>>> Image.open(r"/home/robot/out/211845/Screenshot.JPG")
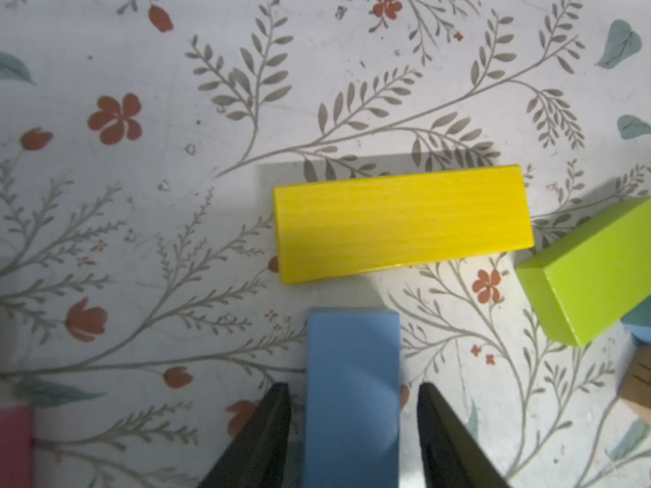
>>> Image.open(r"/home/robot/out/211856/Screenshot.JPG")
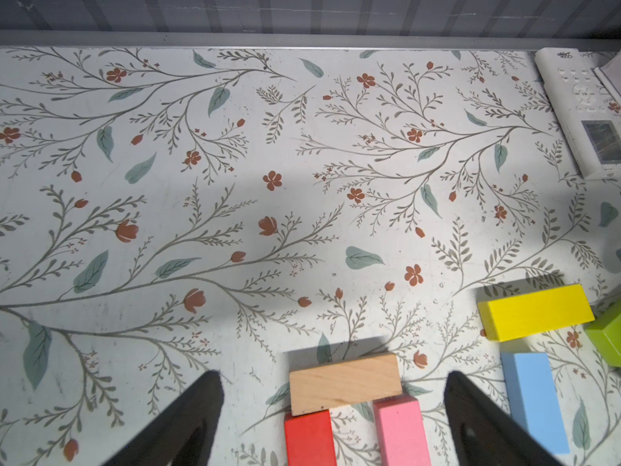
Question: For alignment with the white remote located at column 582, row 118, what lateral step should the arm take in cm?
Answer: Right: 26.3 centimetres

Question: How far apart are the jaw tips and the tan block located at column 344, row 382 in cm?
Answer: 9.3 centimetres

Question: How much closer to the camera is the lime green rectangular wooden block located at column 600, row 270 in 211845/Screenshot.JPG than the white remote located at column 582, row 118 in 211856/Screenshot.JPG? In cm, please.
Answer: 16.5 centimetres

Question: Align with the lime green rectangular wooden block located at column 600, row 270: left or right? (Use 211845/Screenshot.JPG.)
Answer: Right

